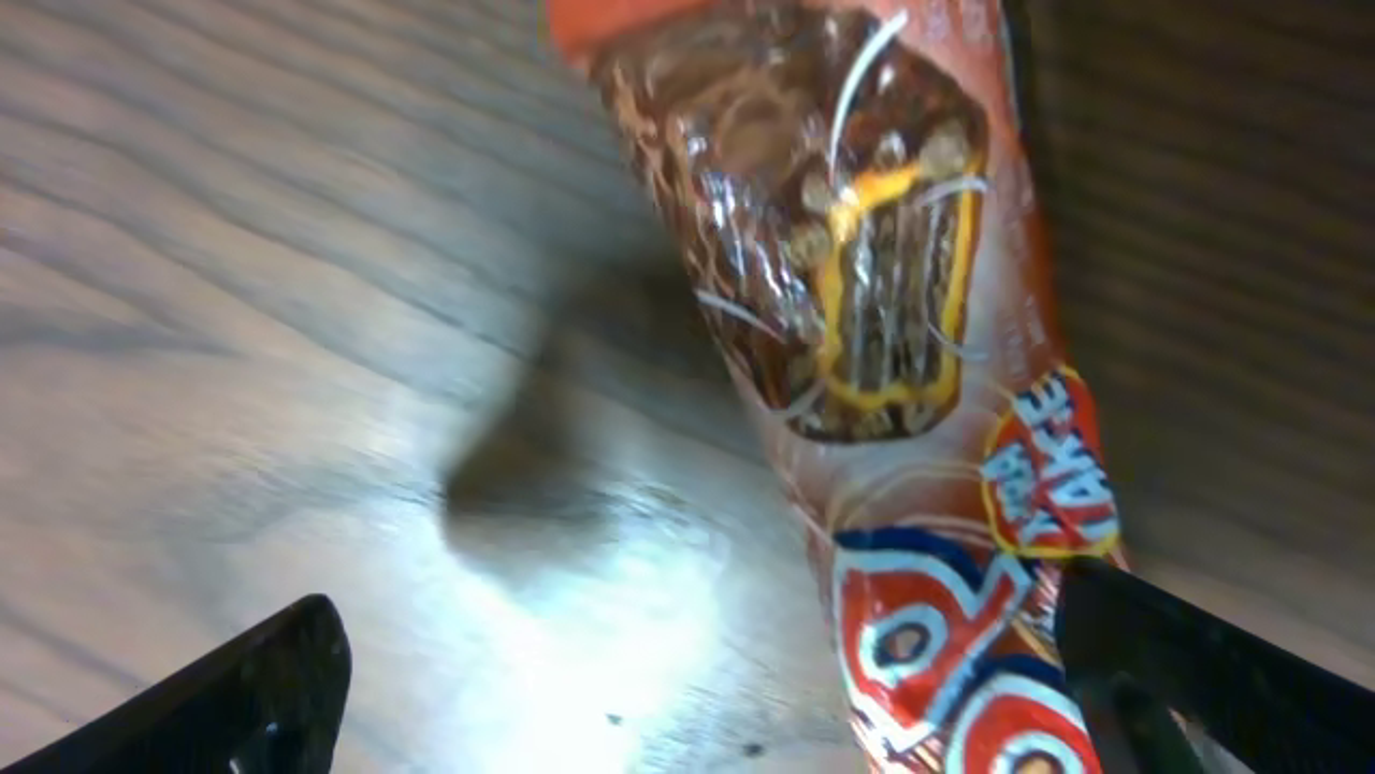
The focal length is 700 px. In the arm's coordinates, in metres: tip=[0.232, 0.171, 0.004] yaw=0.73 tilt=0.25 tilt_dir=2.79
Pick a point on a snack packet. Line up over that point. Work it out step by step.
Snack packet: pixel (862, 280)
Where the gripper would land: (693, 579)
Error right in the picture ≈ 0.020 m
Error up in the picture ≈ 0.049 m
Picture right, in the arm's axes = (cos(yaw), sin(yaw)) = (cos(0.73), sin(0.73)) = (0.745, 0.667)
Picture up, in the arm's axes = (-sin(yaw), cos(yaw)) = (-0.667, 0.745)
Move = error right × picture right + error up × picture up = 0.020 × (0.745, 0.667) + 0.049 × (-0.667, 0.745) = (-0.018, 0.050) m
Goal = tip + move = (0.232, 0.171) + (-0.018, 0.050) = (0.214, 0.221) m
Length of the move = √((-0.018)² + 0.050²) = 0.053 m
Lined up to begin with (within 0.02 m)? 0.053 ≥ 0.02, so no
